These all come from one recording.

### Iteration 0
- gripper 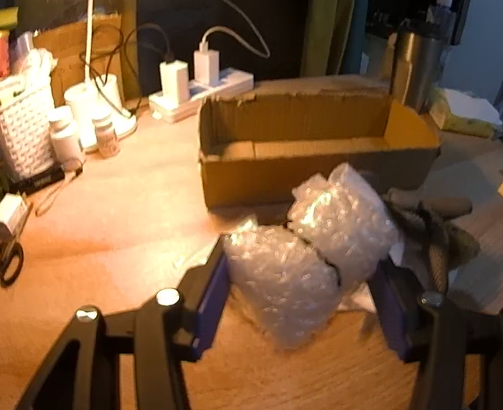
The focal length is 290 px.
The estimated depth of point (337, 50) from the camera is 963 millimetres.

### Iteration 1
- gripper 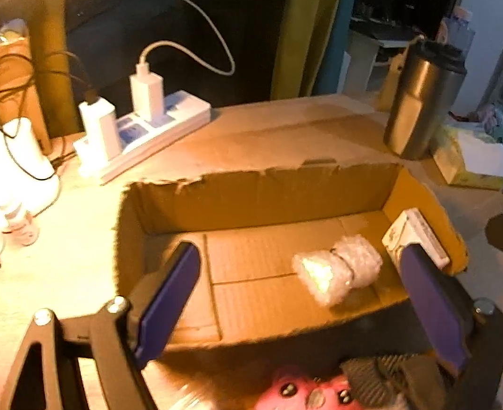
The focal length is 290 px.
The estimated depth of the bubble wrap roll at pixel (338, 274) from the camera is 210 millimetres.

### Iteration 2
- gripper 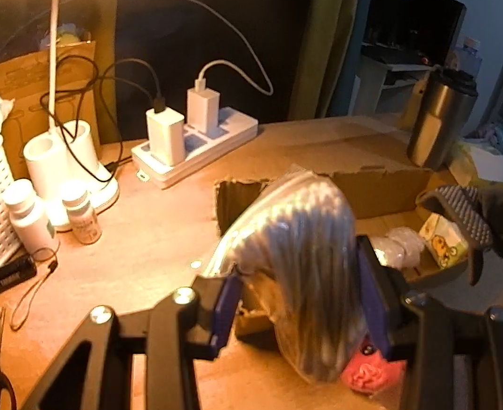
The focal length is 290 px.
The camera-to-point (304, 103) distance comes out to 954 millimetres.
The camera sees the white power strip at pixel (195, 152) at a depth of 361 millimetres.
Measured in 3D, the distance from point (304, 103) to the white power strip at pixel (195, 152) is 707 millimetres.

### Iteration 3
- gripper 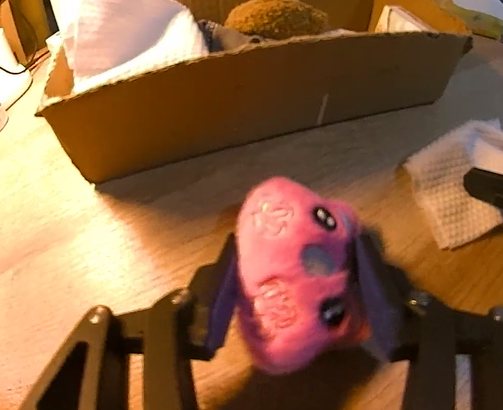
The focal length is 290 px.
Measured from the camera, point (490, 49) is 236 millimetres away.
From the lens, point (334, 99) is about 149 millimetres away.

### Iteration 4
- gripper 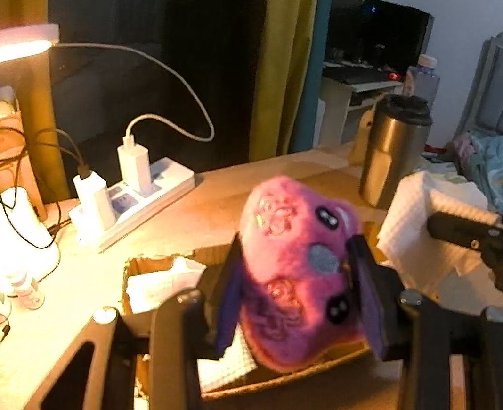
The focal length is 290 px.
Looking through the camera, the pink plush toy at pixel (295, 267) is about 98 millimetres away.
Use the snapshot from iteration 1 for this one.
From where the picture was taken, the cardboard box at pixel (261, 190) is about 248 millimetres away.
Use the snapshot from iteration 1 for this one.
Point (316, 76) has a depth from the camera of 969 millimetres.
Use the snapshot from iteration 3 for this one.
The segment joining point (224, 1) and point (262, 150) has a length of 132 millimetres.
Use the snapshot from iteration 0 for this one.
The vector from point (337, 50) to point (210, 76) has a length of 740 millimetres.
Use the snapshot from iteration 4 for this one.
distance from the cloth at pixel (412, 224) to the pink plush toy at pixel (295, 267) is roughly 105 millimetres
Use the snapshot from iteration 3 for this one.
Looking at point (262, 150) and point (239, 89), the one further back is point (262, 150).
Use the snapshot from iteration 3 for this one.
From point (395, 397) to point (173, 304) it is 97 millimetres.
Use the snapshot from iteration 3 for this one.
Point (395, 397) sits 92 millimetres from the camera.
